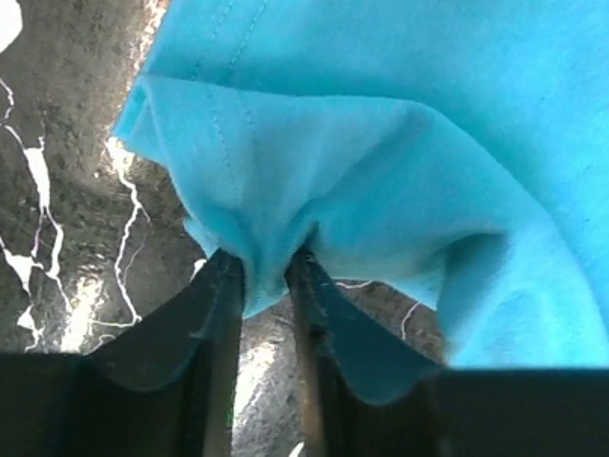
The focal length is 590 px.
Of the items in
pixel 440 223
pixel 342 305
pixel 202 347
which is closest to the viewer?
pixel 202 347

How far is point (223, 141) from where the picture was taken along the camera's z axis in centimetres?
12.6

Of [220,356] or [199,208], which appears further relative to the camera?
[199,208]

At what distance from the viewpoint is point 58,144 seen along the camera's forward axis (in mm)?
140

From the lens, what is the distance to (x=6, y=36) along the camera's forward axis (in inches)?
4.97

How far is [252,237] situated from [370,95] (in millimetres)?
42

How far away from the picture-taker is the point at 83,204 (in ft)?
0.487

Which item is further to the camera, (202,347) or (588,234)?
(588,234)

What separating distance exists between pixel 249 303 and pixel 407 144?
55 millimetres

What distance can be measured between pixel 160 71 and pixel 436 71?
0.060 meters

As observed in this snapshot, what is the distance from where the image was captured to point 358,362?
81mm

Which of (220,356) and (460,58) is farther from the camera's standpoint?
(460,58)

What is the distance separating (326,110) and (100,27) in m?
0.053

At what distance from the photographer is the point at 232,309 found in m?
0.117

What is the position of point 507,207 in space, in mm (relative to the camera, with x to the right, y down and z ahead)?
(43, -5, 127)

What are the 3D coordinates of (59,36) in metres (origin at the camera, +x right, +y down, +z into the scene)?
(-0.055, -0.043, 0.126)

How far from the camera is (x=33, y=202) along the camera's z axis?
149mm

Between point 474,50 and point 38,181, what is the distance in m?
0.109

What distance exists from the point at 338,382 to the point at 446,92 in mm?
75

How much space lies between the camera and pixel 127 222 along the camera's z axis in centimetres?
15.1

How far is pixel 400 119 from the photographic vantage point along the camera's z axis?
4.89 inches

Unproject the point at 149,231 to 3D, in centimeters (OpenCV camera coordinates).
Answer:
(-4.0, 0.1, 15.2)

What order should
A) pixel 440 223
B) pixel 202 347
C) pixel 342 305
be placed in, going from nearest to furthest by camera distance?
pixel 202 347, pixel 342 305, pixel 440 223
